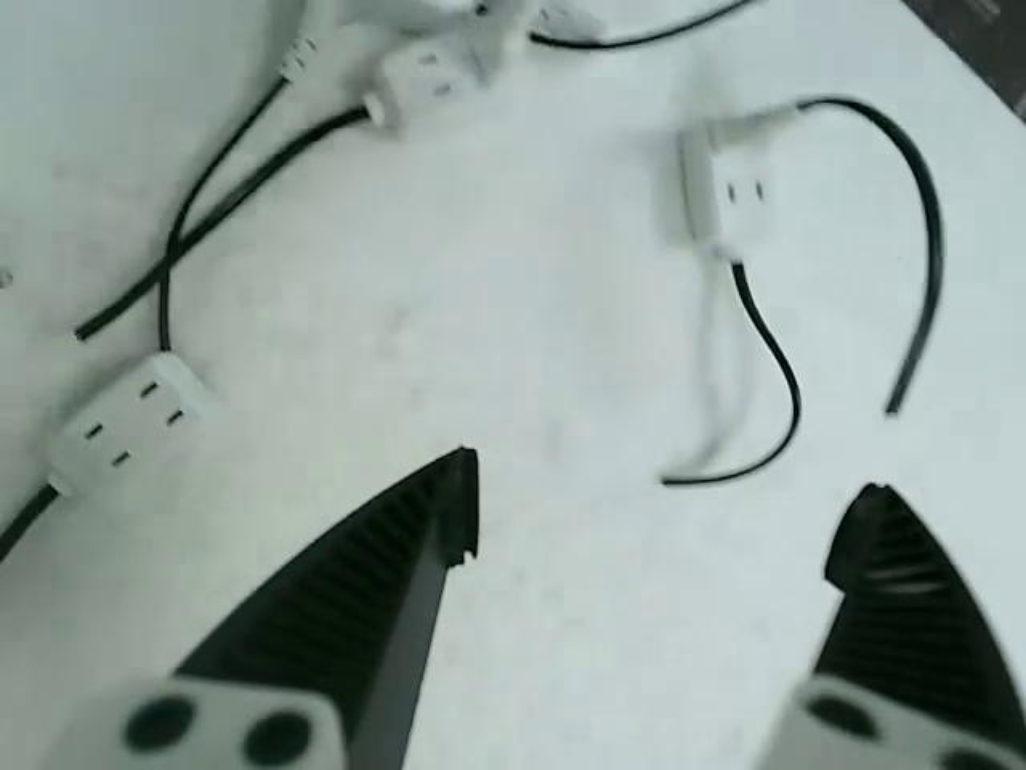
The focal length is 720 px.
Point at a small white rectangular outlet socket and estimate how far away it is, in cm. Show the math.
Pixel: (151, 408)
Edges: (53, 485), (193, 375)
Span in the image = sqrt((193 - 53)**2 + (485 - 375)**2) = 178 px
Real span ~ 5.9 cm
Depth = focal length * real span / span in the image = 720 * 5.9 / 178 = 23.9 cm
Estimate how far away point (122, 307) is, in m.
0.25
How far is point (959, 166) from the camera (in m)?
0.33
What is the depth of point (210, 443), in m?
0.26
